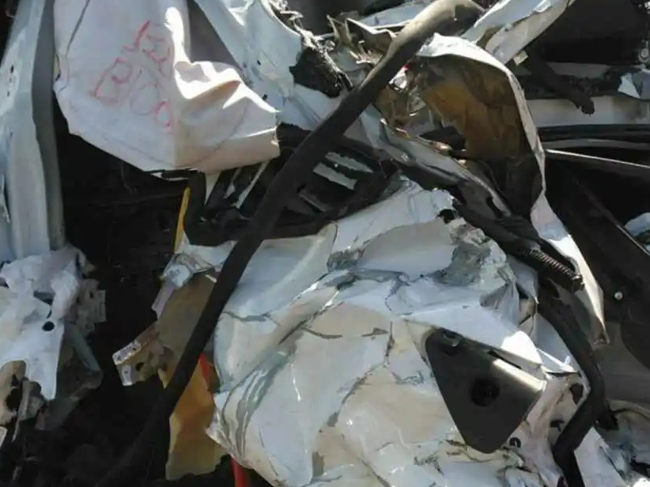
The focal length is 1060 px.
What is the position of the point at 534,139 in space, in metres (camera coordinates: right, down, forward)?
(0.43, -0.21, 2.17)

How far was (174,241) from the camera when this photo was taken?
290 cm

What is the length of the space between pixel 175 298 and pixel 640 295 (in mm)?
1014

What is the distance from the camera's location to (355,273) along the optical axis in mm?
2096

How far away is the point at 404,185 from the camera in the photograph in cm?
216

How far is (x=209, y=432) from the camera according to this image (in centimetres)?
226

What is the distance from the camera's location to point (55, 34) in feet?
8.99

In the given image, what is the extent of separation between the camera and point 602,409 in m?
2.02

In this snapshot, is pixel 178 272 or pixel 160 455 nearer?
pixel 178 272

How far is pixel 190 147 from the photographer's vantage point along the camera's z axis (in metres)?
2.26

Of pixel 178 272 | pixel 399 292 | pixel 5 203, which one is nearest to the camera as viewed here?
pixel 399 292

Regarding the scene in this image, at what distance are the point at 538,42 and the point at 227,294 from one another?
191 cm

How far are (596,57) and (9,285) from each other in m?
2.22

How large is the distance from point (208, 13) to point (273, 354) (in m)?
0.81

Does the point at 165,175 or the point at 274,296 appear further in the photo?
the point at 165,175

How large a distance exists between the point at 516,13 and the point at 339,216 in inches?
23.1

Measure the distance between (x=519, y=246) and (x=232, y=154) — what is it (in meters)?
0.64

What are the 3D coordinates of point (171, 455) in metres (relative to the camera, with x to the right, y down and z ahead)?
(-0.41, 0.57, 2.86)

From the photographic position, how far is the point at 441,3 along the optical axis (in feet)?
7.61

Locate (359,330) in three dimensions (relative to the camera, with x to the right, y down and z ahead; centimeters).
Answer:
(7, 17, 201)

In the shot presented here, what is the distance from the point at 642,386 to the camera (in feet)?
7.36

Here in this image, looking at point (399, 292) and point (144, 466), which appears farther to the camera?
point (144, 466)

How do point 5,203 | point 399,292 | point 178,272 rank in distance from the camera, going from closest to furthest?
point 399,292, point 178,272, point 5,203
